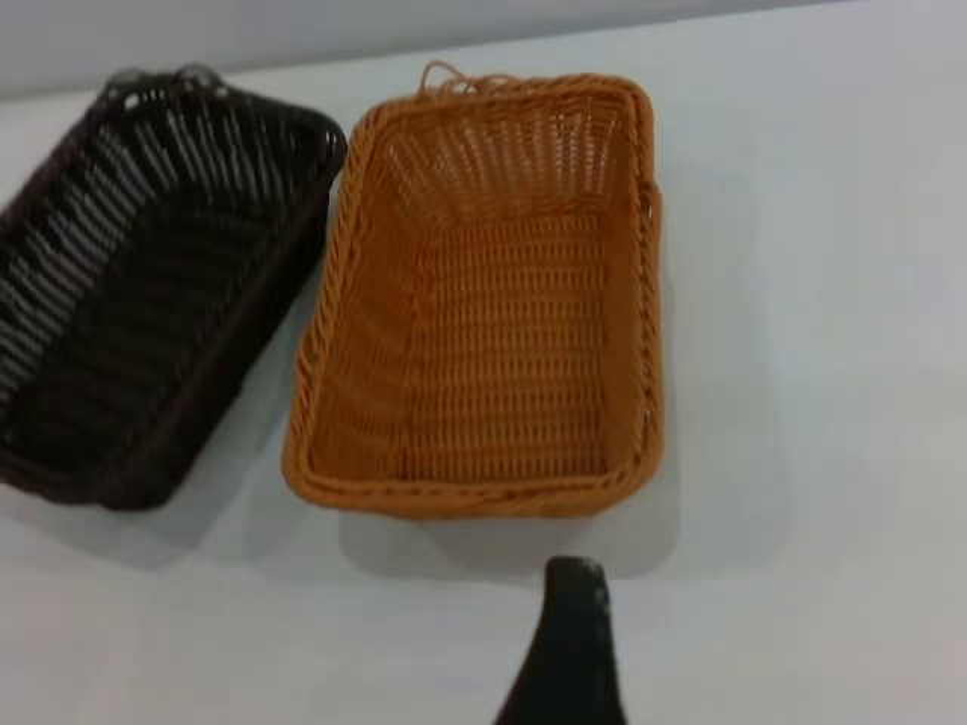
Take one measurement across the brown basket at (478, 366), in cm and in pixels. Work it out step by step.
Actual span ≈ 19.9 cm
Opposite edges: (322, 283), (657, 307)
Span in the image = √((657 − 322)² + (307 − 283)²) = 336 px
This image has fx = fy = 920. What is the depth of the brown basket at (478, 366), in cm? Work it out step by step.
Depth = focal length × actual span / span in the image = 920 × 19.9 / 336 = 54.5 cm
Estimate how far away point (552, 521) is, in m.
0.527
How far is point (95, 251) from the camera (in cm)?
69.8
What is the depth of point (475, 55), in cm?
78.1
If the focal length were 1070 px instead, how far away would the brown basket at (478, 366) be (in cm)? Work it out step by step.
Depth = focal length × actual span / span in the image = 1070 × 19.9 / 336 = 63.4 cm
